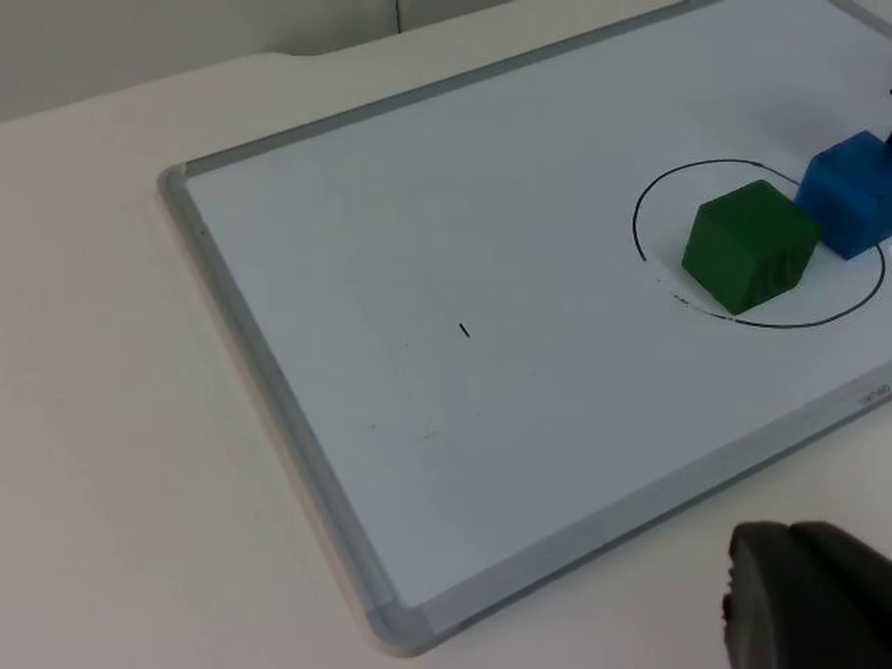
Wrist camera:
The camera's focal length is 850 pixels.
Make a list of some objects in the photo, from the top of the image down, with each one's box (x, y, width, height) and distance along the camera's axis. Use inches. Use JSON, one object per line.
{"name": "whiteboard", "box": [162, 0, 730, 652], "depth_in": 20.1}
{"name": "blue cube", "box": [796, 131, 96, 128], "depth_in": 19.7}
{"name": "green cube", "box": [683, 181, 138, 134], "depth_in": 18.7}

